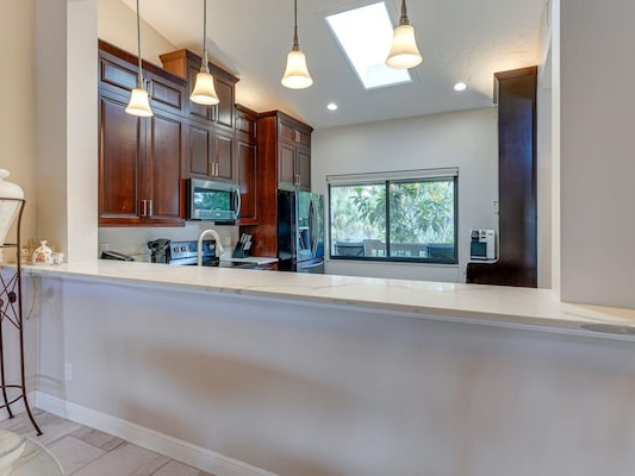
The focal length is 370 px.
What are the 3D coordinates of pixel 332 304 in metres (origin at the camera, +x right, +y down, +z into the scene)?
(0.05, 0.23, 1.27)

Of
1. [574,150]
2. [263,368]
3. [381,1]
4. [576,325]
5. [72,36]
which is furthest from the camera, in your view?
[381,1]

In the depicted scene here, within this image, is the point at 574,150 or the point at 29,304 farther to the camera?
the point at 29,304

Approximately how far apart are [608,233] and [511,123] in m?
2.29

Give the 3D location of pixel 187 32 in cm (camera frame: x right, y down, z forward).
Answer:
(-125, -198, 360)

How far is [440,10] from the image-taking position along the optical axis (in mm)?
2984

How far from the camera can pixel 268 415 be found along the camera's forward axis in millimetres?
1619

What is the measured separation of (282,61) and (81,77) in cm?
197

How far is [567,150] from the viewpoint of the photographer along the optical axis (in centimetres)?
113

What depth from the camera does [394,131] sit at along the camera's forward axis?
4.67m

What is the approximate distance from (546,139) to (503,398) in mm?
2430

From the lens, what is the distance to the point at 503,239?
3069 mm

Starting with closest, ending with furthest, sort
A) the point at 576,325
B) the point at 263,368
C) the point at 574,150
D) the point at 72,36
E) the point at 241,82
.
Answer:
the point at 576,325
the point at 574,150
the point at 263,368
the point at 72,36
the point at 241,82

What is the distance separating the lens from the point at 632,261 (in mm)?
1068

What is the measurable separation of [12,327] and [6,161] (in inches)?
41.1

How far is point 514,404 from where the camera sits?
1.18 meters

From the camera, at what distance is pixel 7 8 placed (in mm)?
2370

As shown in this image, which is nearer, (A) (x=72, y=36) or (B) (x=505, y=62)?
(A) (x=72, y=36)

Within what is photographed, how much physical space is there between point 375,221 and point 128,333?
11.4 feet

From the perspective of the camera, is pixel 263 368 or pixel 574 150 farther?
pixel 263 368

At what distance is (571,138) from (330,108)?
3.70m

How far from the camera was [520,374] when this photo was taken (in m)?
1.17

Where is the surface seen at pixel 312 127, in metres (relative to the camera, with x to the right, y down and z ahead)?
(-0.06, -1.52, 5.11)
